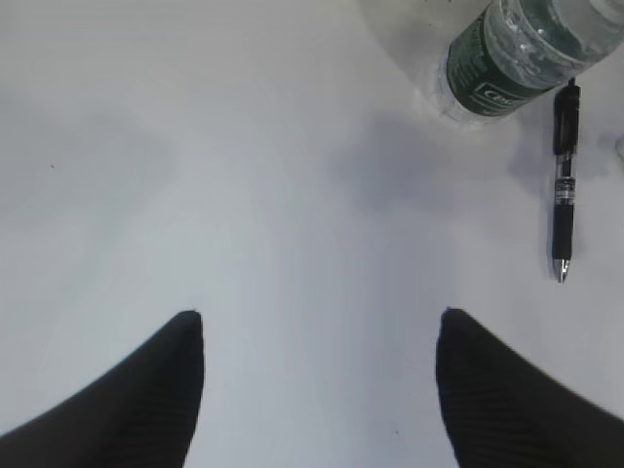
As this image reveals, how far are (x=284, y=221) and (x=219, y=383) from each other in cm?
11.2

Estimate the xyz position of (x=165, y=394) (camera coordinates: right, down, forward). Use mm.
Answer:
(-28, 34, 93)

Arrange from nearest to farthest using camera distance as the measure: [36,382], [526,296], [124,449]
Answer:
1. [124,449]
2. [36,382]
3. [526,296]

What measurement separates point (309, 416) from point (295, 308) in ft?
0.230

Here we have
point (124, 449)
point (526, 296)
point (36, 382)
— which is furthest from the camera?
point (526, 296)

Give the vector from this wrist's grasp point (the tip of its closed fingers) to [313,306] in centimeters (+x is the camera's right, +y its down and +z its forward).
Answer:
(-0.1, 2.7, 19.9)

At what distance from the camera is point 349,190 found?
0.327 m

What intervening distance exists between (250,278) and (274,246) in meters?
0.026

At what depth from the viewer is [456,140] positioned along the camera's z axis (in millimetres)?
338

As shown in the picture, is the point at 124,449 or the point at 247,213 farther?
the point at 247,213

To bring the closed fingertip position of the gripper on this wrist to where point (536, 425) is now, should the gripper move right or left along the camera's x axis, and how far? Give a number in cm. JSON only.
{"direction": "right", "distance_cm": 3.1}

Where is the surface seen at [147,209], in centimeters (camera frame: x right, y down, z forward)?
(-10.7, -0.6, 31.3)

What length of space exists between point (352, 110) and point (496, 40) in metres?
0.107

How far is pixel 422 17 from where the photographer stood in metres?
0.342

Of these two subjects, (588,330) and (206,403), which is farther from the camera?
(588,330)

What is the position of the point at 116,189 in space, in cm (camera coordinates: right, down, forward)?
(-12.6, -1.9, 31.1)

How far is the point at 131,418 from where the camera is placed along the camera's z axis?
77 millimetres

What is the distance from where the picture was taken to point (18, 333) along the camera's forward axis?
29.9cm

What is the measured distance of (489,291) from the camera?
0.333m

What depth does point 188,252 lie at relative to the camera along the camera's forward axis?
1.028ft

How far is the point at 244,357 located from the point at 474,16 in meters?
0.286

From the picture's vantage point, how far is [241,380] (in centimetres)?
31.1

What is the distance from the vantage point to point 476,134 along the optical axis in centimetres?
34.1

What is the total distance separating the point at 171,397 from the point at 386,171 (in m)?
0.257

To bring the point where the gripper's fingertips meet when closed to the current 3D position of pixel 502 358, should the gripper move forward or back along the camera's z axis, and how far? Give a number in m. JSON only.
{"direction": "back", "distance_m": 0.028}

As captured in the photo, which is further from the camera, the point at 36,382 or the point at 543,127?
the point at 543,127

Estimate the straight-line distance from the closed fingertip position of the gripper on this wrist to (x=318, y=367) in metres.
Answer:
0.207
